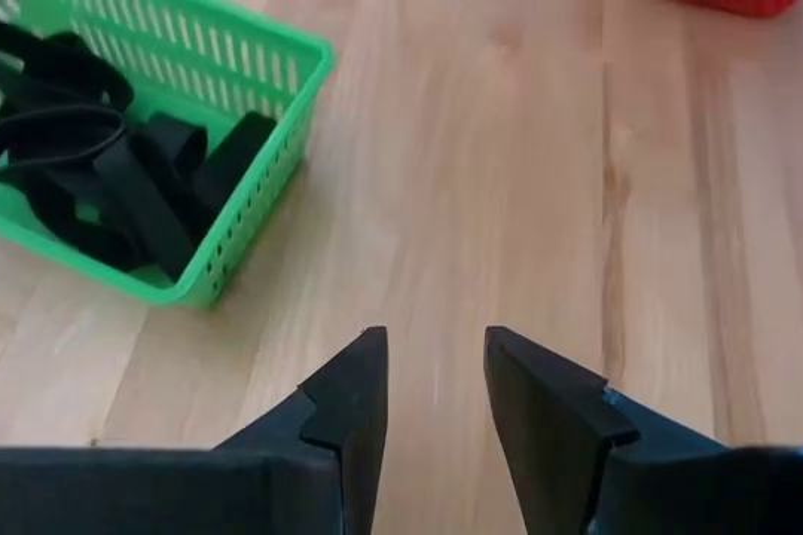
**Question:** Please report the distance between the lens and the green basket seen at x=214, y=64. (Unit: meters) Leave out the unit.
**Answer:** 0.200

**Question:** Check whether the green basket lies right of the TCP. Return a boolean.
**Answer:** False

